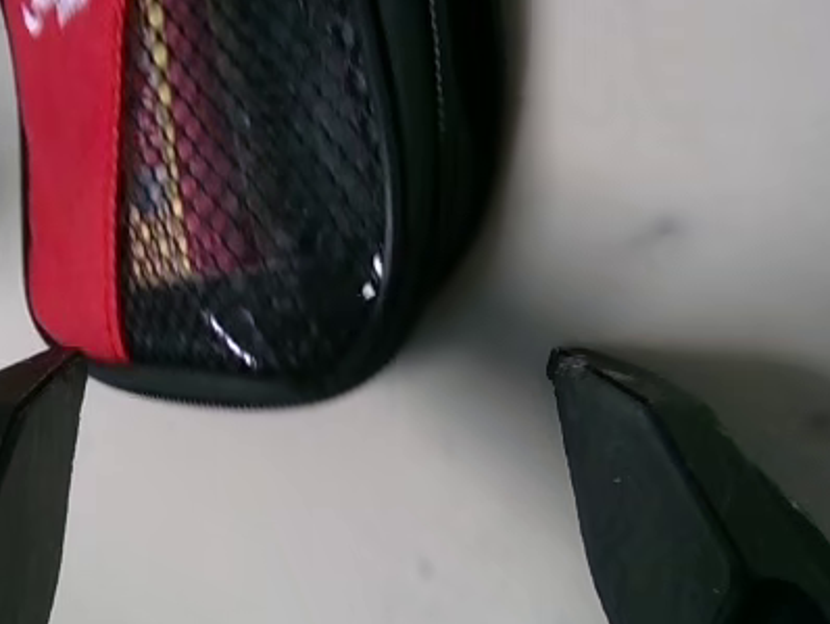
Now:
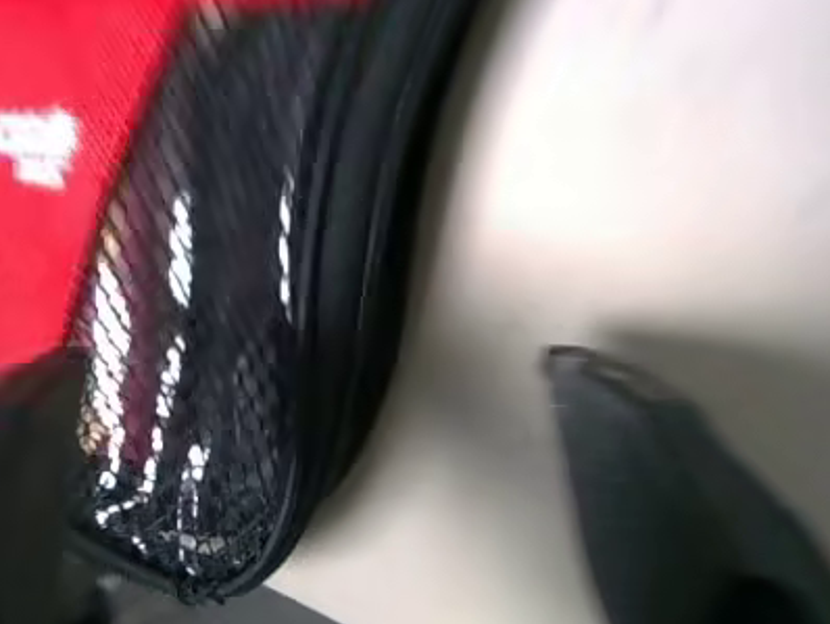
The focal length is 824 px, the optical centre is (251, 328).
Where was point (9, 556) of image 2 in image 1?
on the gripper
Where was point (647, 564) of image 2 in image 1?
on the gripper
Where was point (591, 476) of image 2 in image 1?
on the gripper
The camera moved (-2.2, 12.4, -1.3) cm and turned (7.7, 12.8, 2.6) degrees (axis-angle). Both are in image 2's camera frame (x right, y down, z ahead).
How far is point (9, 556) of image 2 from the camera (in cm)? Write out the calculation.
Same point in image 1: it moves with the camera, so can't triangulate
Depth ≈ 9.2 cm
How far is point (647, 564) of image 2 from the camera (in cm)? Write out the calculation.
Same point in image 1: it moves with the camera, so can't triangulate
Depth ≈ 9.4 cm
